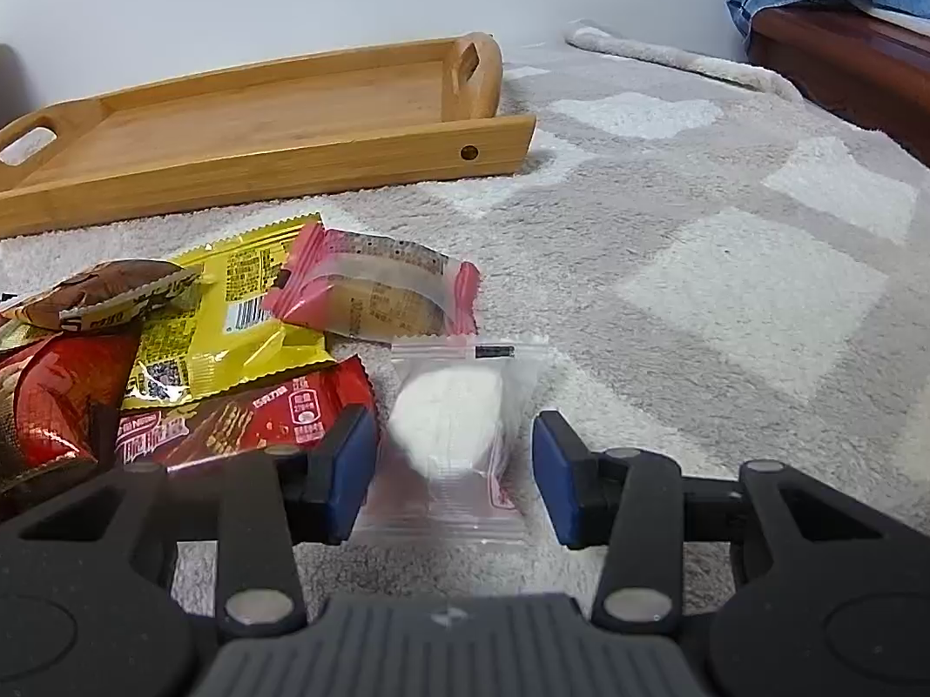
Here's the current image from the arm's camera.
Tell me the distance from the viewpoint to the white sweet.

roughly 165 mm

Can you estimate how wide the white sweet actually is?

roughly 29 mm

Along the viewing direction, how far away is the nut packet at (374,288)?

roughly 202 mm

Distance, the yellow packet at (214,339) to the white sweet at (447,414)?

roughly 84 mm

